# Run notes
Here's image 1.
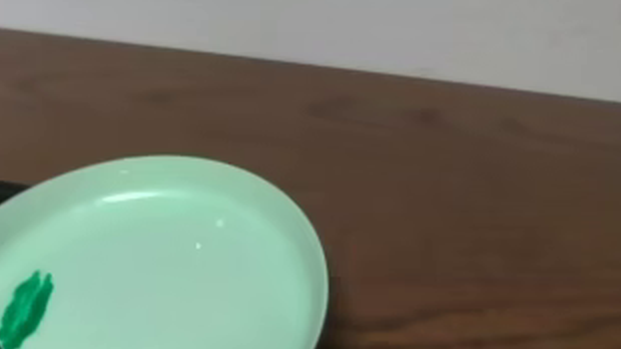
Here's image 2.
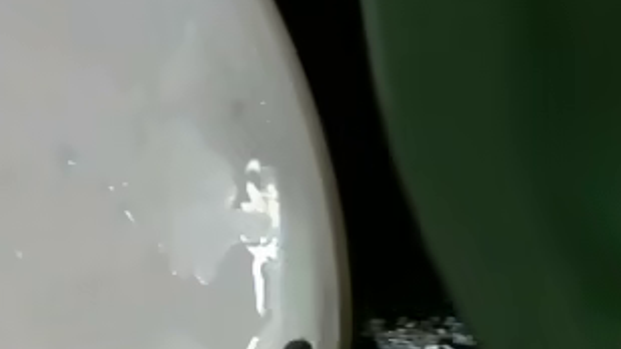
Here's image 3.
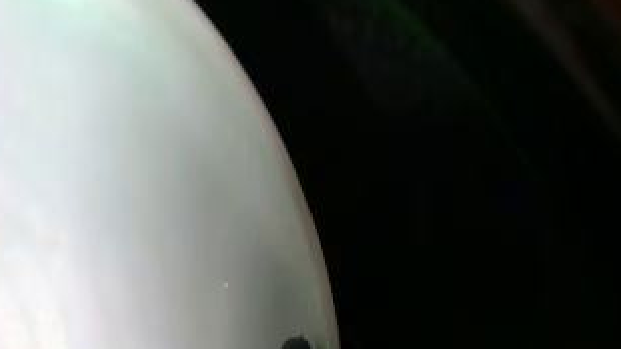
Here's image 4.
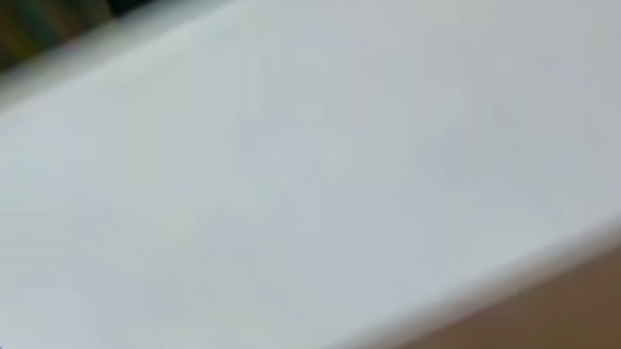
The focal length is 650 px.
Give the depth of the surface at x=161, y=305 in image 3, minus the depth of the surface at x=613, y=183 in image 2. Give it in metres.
0.036 meters
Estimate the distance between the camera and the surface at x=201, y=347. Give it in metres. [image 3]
0.108 meters
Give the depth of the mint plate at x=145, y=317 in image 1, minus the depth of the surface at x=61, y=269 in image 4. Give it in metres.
-0.332 meters
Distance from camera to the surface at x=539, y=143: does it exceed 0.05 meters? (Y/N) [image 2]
Y
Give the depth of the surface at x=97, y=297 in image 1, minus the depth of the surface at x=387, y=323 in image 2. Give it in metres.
0.200 meters
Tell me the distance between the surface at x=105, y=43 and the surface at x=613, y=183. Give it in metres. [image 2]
0.072 meters
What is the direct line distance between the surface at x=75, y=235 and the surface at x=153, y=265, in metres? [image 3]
0.015 meters
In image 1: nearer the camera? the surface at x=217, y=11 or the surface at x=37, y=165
The surface at x=37, y=165
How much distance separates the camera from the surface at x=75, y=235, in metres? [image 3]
0.113 meters
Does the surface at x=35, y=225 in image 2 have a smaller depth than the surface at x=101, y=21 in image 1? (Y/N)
Y
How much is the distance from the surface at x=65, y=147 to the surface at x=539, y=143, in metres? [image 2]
0.074 meters
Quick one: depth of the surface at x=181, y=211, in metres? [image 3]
0.109 meters
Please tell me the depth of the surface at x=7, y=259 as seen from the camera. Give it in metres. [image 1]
0.313 meters
